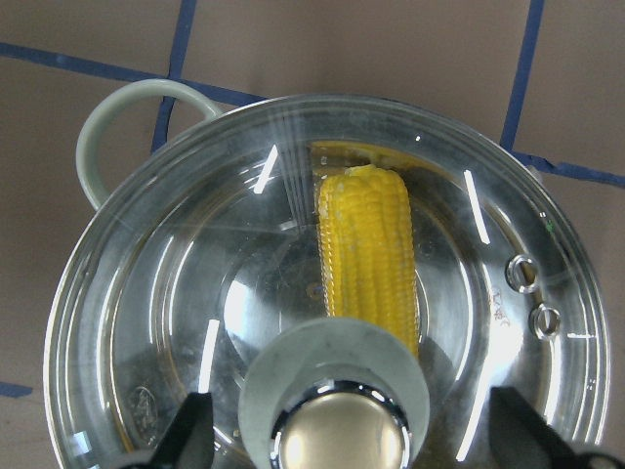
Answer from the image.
1. Give me the range from the camera to the knob at (x=338, y=390). Roughly is fine. Tell me briefly.
Its depth is about 0.13 m.
2. Taking the corn at (x=366, y=254) as the reference, how far behind it is the spot at (x=276, y=219) in depth? Roughly is fine. Tell me briefly.
Roughly 0.04 m.
3. What is the distance between the camera and the spot at (x=439, y=400)? Roughly is fine. Tell me briefly.
The depth is 0.27 m.
4. How far from the camera would you say the spot at (x=366, y=398) is? Roughly is fine. Tell me briefly.
Depth: 0.13 m.
5. Estimate the distance between the camera and the spot at (x=174, y=23). Roughly is fine. Tell me briefly.
0.31 m, roughly.
6. Check whether the distance from the camera to the spot at (x=429, y=212) is below 0.34 m.
yes
7. Tell me the distance between the camera and the spot at (x=122, y=393). Roughly is fine. Tell me briefly.
The camera is 0.22 m from the spot at (x=122, y=393).
